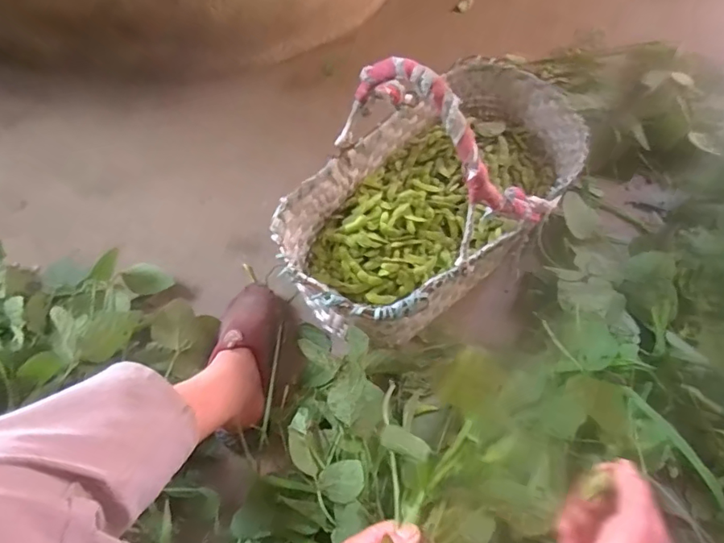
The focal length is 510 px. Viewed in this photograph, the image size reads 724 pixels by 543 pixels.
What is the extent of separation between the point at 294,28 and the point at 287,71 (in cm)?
8.7

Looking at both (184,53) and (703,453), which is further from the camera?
(184,53)

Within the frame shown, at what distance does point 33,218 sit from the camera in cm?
100.3

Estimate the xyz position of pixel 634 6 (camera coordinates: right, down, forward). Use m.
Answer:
(0.689, -0.668, 1.241)

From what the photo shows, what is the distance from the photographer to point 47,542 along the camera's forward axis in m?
0.329

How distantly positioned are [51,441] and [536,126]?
2.693 feet

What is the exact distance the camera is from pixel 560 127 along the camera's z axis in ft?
2.732

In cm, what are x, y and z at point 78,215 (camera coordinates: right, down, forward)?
(-53.9, -10.7, 100.1)

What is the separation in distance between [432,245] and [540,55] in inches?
24.44

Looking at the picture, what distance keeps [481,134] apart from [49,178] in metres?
0.864

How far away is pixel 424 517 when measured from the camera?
0.389m

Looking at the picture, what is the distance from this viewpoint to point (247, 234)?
2.945ft

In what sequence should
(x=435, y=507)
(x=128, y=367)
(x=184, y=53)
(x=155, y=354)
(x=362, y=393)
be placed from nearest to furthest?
(x=435, y=507) → (x=128, y=367) → (x=362, y=393) → (x=155, y=354) → (x=184, y=53)

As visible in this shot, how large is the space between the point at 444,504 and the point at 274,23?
0.954 meters

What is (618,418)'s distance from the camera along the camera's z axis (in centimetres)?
59.7

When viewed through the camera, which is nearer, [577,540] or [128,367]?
[577,540]

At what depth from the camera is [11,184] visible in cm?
105.5

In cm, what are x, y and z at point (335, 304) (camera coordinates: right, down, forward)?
(-3.2, 4.1, 63.6)

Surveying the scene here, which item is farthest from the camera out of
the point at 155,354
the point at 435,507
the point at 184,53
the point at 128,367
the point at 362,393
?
the point at 184,53

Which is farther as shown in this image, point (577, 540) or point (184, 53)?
point (184, 53)

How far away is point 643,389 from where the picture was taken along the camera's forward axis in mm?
593

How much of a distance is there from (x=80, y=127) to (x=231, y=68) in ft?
1.180

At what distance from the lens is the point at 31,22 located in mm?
1099
